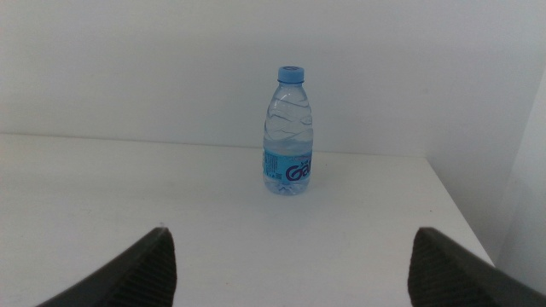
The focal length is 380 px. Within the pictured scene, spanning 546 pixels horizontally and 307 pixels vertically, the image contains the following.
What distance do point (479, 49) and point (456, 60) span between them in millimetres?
32

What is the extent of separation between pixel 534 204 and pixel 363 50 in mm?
350

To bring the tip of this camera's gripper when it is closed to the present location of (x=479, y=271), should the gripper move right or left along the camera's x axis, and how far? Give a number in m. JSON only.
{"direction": "right", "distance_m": 0.041}

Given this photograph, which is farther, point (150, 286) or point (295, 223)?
point (295, 223)

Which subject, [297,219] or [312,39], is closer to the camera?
[297,219]

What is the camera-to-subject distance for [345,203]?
50.5 cm

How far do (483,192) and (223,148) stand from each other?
452mm

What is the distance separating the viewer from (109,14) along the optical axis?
1.886 feet

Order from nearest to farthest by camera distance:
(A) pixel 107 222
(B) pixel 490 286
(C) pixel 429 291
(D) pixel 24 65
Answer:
(B) pixel 490 286 < (C) pixel 429 291 < (A) pixel 107 222 < (D) pixel 24 65

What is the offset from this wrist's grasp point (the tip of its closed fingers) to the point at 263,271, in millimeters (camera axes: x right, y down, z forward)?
(-11, 83, 263)

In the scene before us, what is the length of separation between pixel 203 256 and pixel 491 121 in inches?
19.60

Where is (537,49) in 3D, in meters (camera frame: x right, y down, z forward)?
(0.393, -0.154, 0.562)

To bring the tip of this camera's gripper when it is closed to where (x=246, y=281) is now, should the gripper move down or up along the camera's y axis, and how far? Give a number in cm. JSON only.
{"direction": "down", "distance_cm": 8.8}

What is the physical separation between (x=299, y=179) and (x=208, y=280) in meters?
0.19

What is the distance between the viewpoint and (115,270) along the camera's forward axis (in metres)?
0.09

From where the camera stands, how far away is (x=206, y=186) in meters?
0.53

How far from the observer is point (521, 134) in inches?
24.35

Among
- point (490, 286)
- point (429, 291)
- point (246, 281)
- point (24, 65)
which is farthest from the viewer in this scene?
point (24, 65)

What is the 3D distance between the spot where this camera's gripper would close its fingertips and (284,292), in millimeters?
256

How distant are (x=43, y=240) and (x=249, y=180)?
0.26 metres

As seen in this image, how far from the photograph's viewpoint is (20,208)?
46.4 cm

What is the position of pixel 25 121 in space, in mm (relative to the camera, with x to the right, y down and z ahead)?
(-412, -58, 659)

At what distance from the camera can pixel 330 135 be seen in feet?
2.10

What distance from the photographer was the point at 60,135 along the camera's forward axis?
2.186ft

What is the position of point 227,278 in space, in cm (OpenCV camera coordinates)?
(-3.8, 11.8, 37.1)

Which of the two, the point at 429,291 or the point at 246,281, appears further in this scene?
the point at 246,281

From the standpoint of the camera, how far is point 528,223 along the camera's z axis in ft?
1.97
